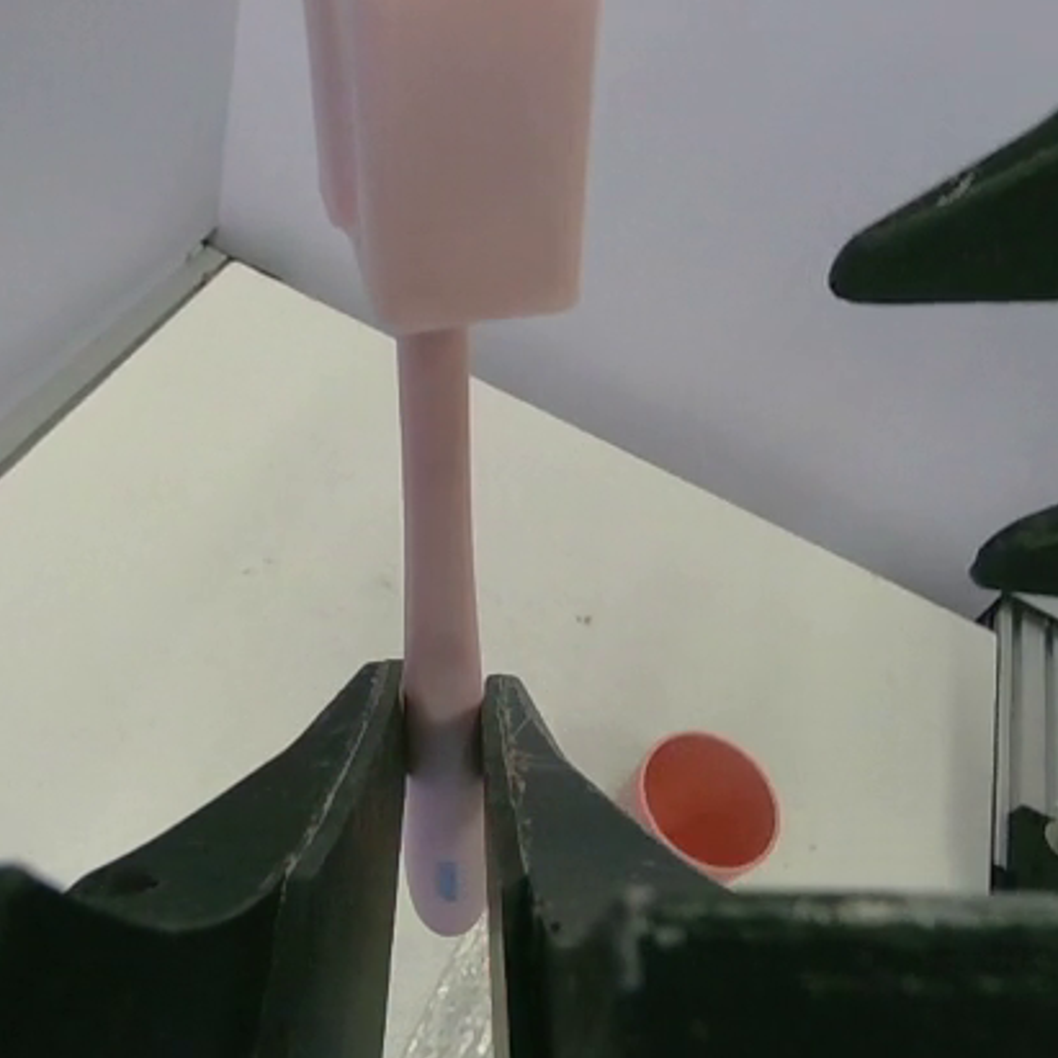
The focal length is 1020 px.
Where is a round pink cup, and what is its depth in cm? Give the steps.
Location: (701, 796)
Edges: (649, 752), (768, 851)
Apparent size = √((768 - 649)² + (851 - 752)²) = 155 px
True size ≈ 7.7 cm
Depth = focal length × true size / apparent size = 1020 × 7.7 / 155 = 50.7 cm
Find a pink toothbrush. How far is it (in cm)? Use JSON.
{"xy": [449, 52], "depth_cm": 8.1}
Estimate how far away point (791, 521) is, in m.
0.875
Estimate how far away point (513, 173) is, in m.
0.086
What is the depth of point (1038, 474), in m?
0.765
